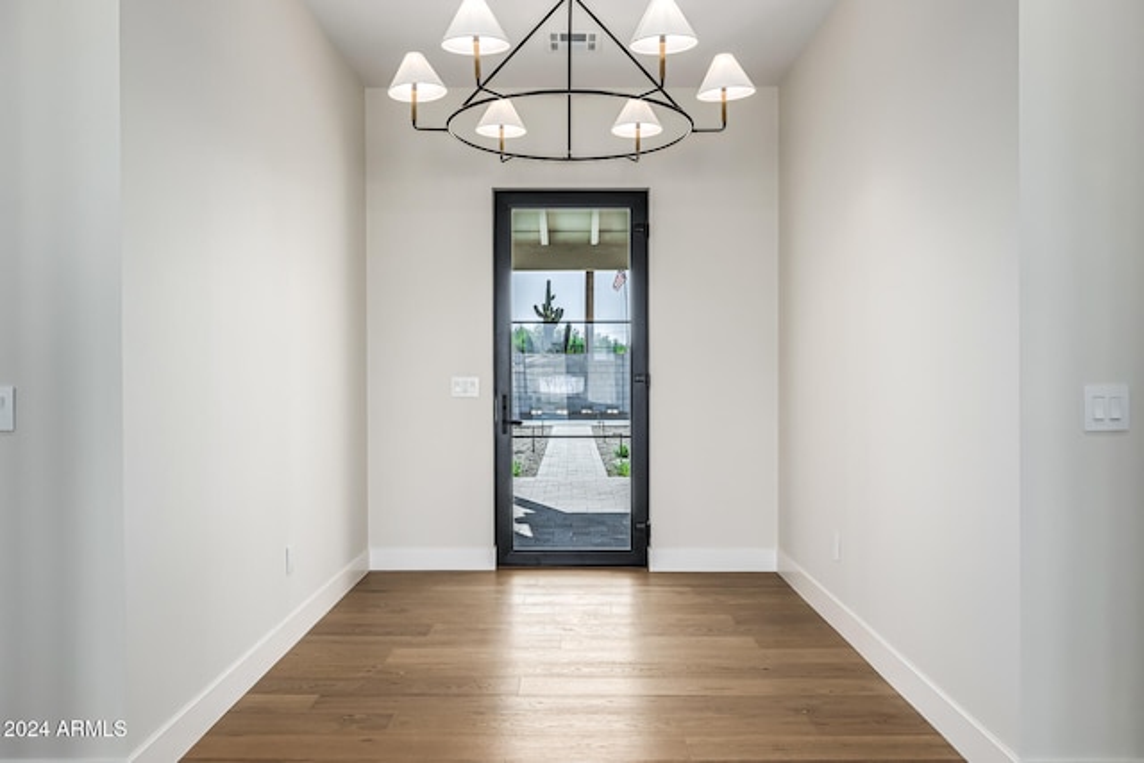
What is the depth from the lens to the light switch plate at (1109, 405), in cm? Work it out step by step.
Edges: (1106, 383), (1106, 432)
Real span parallel to the image plane ≈ 12.6 cm
Span in the image = 432 − 383 = 49 px
Focal length ≈ 840 px
Distance from the camera = focal length × real span ÷ span in the image = 840 × 12.6 ÷ 49 = 216.0 cm
